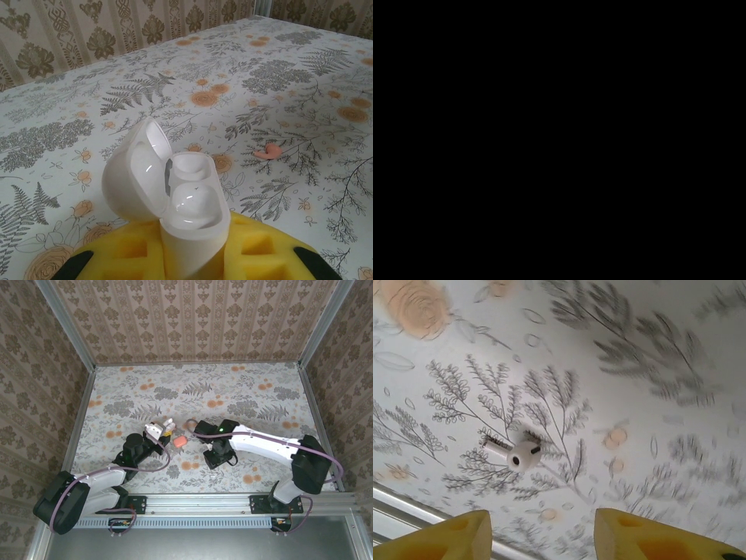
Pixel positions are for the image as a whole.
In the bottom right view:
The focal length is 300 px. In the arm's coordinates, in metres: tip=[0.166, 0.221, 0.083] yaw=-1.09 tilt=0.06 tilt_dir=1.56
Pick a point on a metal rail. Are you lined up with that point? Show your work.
Metal rail: pixel (383, 493)
Spot straight below the gripper: (547, 418)
Gap right in the picture: about -0.105 m
Gap up in the picture: about -0.055 m
Picture right, in the arm's axes = (cos(yaw), sin(yaw)) = (cos(-1.09), sin(-1.09)) = (0.462, -0.887)
Picture up, in the arm's axes = (-sin(yaw), cos(yaw)) = (0.887, 0.462)
Move = gap right * picture right + gap up * picture up = -0.105 * (0.462, -0.887) + (-0.055) * (0.887, 0.462) = (-0.097, 0.068) m
Goal = tip + move = (0.166, 0.221) + (-0.097, 0.068) = (0.069, 0.289) m
Length of the move = sqrt((-0.097)^2 + 0.068^2) = 0.118 m
Lined up (within 0.02 m)? 0.118 >= 0.02, so no
